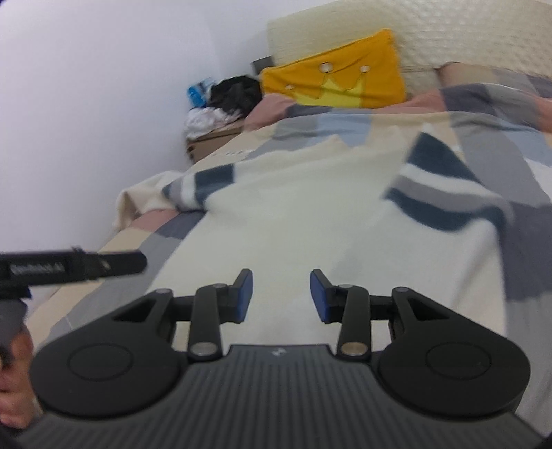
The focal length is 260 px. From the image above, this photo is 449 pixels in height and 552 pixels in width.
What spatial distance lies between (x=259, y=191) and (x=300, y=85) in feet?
2.465

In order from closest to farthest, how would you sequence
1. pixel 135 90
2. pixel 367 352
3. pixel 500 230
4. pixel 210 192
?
pixel 367 352
pixel 500 230
pixel 210 192
pixel 135 90

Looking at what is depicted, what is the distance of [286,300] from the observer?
9.69 inches

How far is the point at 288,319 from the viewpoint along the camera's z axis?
0.224m

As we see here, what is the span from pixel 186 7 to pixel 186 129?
2.753 ft

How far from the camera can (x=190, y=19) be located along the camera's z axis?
116.2 cm

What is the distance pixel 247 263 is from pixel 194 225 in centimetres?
20.1

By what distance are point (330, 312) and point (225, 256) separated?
26.0cm

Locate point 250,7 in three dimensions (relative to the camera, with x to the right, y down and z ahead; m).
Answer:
(-0.177, -1.170, 1.093)

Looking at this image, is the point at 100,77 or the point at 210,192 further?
the point at 100,77

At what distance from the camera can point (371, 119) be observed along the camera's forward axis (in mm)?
692

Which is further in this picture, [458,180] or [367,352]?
[458,180]

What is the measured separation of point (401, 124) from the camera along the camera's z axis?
2.084ft

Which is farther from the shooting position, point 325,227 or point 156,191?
point 156,191

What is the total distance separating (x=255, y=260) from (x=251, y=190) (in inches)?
6.53

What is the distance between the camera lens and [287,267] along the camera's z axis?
0.285m

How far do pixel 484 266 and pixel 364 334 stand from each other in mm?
219

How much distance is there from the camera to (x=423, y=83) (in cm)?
83.5

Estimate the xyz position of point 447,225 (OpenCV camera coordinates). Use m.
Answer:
(0.178, 0.012, 0.233)

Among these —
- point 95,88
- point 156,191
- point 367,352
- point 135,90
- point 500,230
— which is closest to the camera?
point 367,352

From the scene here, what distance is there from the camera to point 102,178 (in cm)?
95.1

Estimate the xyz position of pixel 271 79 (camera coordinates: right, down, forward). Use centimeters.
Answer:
(-4.8, -61.8, 106.0)

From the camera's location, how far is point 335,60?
88.5 cm
